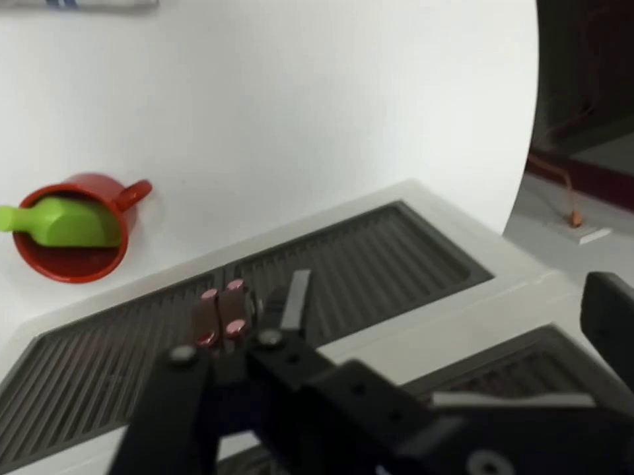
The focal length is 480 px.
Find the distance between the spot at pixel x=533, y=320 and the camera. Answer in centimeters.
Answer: 27.4
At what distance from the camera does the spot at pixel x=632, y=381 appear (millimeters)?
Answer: 126
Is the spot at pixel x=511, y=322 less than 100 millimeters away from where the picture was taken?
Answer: No.
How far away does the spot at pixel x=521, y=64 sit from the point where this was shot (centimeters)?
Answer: 51.7
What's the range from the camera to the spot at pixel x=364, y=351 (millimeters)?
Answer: 304
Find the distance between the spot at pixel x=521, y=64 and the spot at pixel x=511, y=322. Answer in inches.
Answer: 14.0
